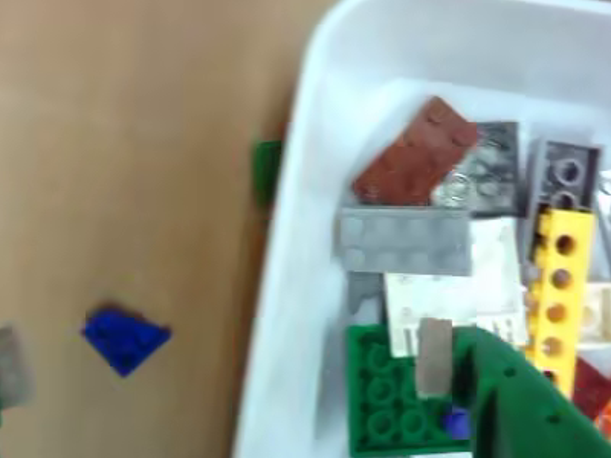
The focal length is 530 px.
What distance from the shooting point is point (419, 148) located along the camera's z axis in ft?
0.58

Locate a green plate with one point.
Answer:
(384, 399)

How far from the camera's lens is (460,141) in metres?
0.17

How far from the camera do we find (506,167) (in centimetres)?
17.7

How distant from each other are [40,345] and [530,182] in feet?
0.59

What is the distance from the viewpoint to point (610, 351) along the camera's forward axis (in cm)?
18.5

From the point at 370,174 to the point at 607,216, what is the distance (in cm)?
8.3

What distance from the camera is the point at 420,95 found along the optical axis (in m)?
0.18

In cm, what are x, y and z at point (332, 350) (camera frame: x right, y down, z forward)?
(0.9, 4.2, 18.5)

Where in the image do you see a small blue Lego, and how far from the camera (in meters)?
[127, 341], 0.190 meters

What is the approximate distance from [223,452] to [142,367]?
0.139 ft

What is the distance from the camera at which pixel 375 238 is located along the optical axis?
0.559ft

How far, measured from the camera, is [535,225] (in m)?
0.17

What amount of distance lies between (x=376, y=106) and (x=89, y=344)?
0.13 metres

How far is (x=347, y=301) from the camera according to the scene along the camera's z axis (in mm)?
183

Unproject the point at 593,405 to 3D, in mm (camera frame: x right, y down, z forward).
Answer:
(99, 61, 182)

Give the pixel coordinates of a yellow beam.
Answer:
(558, 295)
